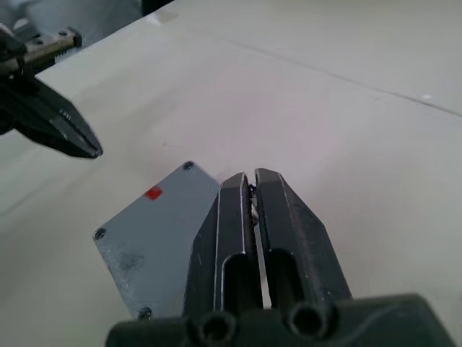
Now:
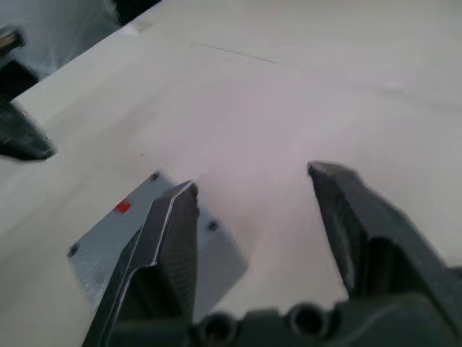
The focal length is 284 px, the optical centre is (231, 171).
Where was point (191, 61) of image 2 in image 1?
[217, 54]
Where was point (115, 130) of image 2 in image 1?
[137, 117]
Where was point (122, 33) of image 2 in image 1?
[146, 22]
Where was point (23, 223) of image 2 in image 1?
[37, 202]
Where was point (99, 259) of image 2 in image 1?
[128, 245]
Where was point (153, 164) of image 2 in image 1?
[176, 154]
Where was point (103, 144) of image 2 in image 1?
[124, 130]
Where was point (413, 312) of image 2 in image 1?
on the gripper
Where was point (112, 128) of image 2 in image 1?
[133, 114]
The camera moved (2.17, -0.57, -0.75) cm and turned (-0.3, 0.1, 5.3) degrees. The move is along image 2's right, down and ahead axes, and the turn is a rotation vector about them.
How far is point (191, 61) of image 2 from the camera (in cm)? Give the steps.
In image 1: (217, 54)
Lens distortion: small
With the camera's turn undone = (217, 54) rotated by (0.3, -0.1, -5.3) degrees = (206, 54)
Disparity in x = 206 - 191 = 15 px
Pixels from centre = 206 - 231 = -25 px
Depth = (focal length · move right - pixels from centre · move ahead) / disparity = (284 · 2.17 - (-25) · (-0.75)) / 15 = (616.28 - 18.75) / 15 = 597.53 / 15 = 39.8 cm
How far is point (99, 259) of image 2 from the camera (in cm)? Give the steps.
In image 1: (128, 245)
Lens distortion: small
With the camera's turn undone = (128, 245) rotated by (0.3, -0.1, -5.3) degrees = (135, 253)
Disparity in x = 135 - 99 = 36 px
Pixels from centre = 135 - 231 = -96 px
Depth = (focal length · move right - pixels from centre · move ahead) / disparity = (284 · 2.17 - (-96) · (-0.75)) / 36 = (616.28 - 72) / 36 = 544.28 / 36 = 15.1 cm
